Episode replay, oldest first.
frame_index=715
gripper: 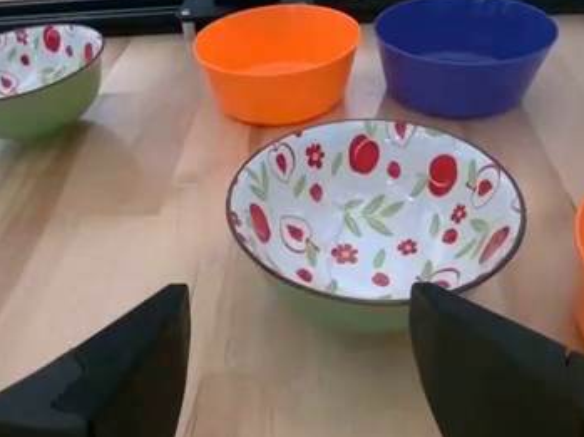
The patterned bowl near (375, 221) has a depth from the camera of 27 centimetres.
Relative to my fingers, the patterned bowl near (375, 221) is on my right.
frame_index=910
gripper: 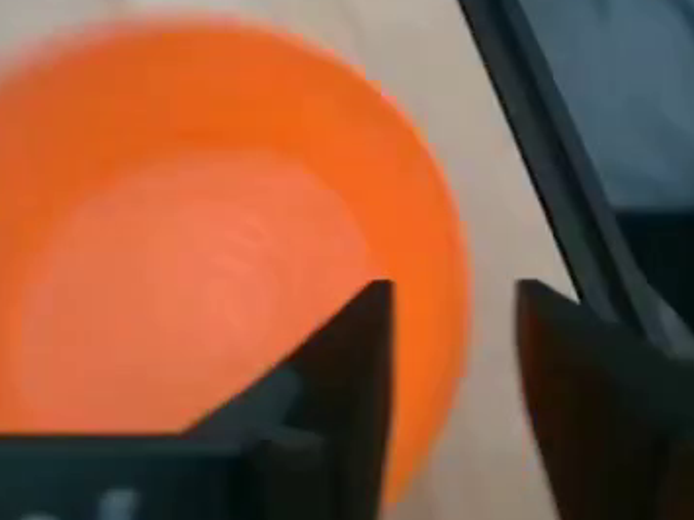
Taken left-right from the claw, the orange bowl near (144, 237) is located 7 centimetres to the left.
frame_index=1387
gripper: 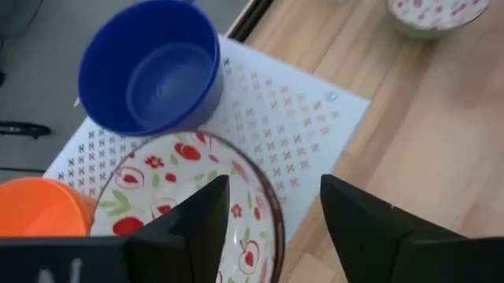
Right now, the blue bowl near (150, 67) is 20 centimetres from the gripper tips.
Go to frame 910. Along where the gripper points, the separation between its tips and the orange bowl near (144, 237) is 4 centimetres.
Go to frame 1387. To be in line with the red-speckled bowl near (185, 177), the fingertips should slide 6 centimetres to the left.
